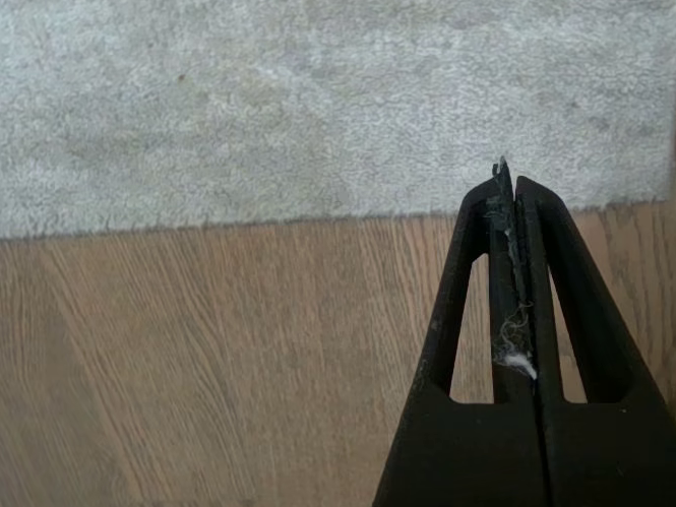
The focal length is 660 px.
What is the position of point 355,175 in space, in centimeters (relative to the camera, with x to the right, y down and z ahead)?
(1.4, -5.6, 47.5)

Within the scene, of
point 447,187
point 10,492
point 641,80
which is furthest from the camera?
point 10,492

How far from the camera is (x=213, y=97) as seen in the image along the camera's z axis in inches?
18.57

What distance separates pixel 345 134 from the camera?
1.522 feet

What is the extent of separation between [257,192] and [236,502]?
0.329 meters

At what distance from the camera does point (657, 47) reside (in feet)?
1.287

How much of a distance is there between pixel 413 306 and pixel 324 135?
155mm

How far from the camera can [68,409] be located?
64.7cm

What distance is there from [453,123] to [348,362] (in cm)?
22.7

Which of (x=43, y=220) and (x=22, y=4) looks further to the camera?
(x=43, y=220)

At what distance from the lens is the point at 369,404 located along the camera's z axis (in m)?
0.576

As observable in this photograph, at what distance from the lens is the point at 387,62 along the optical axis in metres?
0.436

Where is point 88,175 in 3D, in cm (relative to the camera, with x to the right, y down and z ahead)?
(-18.0, -5.8, 51.9)

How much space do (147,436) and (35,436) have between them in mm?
114

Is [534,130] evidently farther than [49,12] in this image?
No

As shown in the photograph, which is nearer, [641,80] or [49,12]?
[641,80]

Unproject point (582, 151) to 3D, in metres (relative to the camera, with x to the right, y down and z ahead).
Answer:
(0.168, -0.070, 0.428)

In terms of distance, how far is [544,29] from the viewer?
40.3 centimetres

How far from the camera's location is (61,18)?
0.469 meters

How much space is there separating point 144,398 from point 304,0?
378 millimetres

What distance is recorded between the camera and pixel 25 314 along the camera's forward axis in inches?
23.85

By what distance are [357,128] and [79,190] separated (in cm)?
21.8

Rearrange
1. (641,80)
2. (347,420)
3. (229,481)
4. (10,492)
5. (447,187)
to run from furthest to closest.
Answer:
(10,492)
(229,481)
(347,420)
(447,187)
(641,80)
